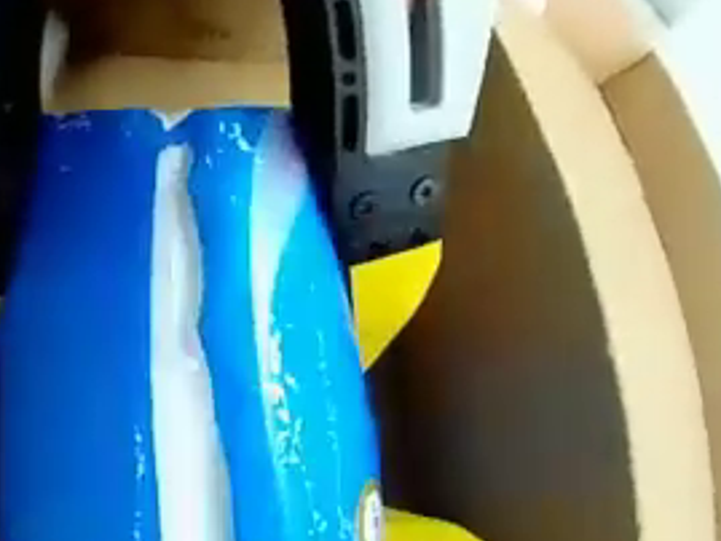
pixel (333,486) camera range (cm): 7.9
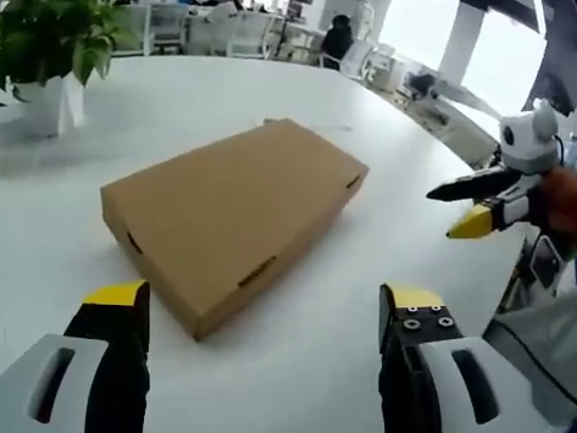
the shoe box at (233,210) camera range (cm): 22.6
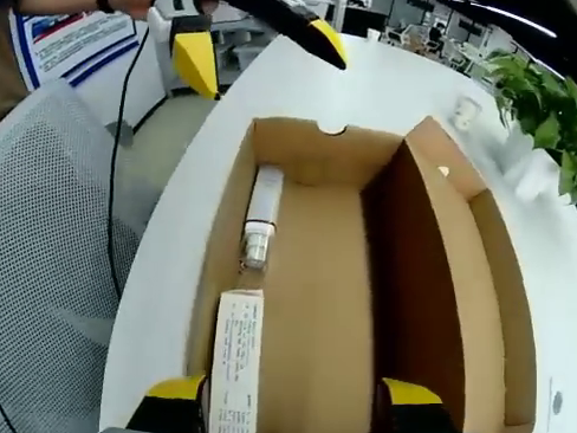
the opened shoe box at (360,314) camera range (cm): 20.1
